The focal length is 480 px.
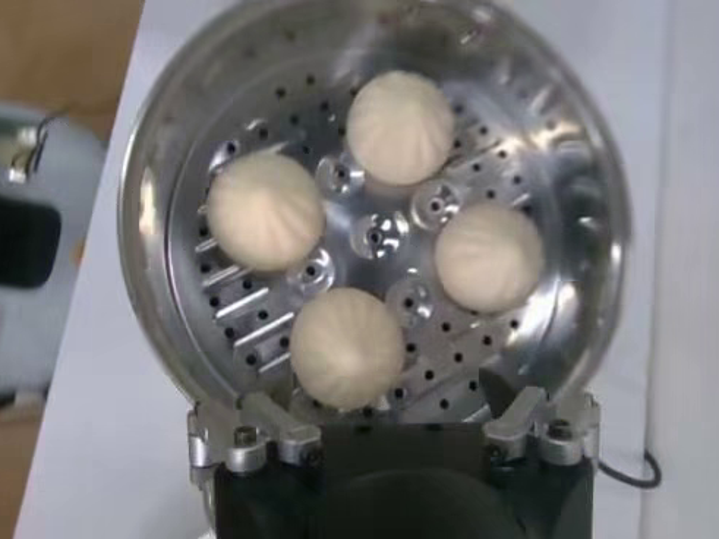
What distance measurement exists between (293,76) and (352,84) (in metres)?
0.043

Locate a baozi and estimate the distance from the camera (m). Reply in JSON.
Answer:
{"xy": [347, 344], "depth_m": 0.282}

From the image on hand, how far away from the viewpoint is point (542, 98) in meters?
0.321

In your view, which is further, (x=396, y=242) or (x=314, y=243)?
(x=396, y=242)

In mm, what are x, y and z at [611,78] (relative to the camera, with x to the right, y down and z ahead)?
(295, -223, 553)

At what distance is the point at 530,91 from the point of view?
1.067 ft

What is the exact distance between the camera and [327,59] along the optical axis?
0.361 meters

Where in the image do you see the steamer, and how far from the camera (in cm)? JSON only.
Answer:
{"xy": [592, 191], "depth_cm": 30.6}

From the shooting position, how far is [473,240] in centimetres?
31.2

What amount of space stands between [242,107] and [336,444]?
0.266 metres

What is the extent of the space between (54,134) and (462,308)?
100.4cm

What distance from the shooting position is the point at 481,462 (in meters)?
0.149

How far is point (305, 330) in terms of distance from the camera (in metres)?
0.291

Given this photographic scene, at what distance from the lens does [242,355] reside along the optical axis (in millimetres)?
323

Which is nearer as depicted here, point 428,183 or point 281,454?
point 281,454

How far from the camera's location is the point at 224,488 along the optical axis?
5.71 inches

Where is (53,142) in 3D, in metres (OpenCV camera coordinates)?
(-0.618, -0.256, 0.994)

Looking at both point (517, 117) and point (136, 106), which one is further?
point (136, 106)

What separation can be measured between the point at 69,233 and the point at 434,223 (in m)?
0.865
